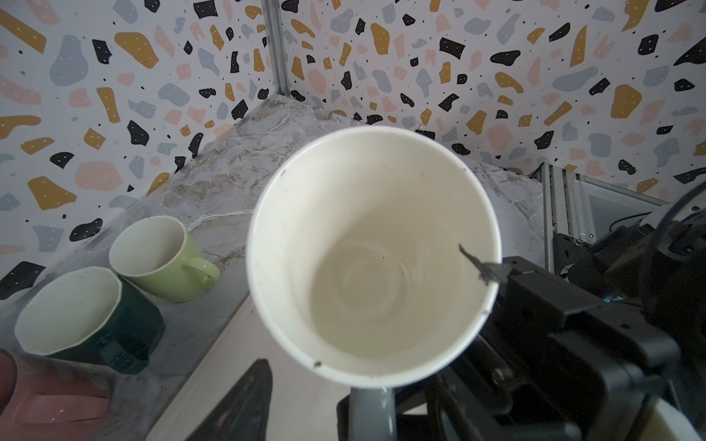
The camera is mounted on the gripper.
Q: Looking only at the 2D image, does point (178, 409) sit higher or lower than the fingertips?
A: lower
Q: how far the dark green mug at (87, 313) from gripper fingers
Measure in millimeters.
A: 343 millimeters
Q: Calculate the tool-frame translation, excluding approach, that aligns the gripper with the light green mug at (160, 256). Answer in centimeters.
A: 25.8 centimeters to the left, 9.5 centimeters down
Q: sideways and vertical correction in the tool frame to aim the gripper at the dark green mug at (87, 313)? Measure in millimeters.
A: 288 millimeters to the left, 110 millimeters down
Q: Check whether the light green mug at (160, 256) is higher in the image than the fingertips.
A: yes
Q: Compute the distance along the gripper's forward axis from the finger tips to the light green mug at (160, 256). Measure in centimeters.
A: 23.6 centimeters
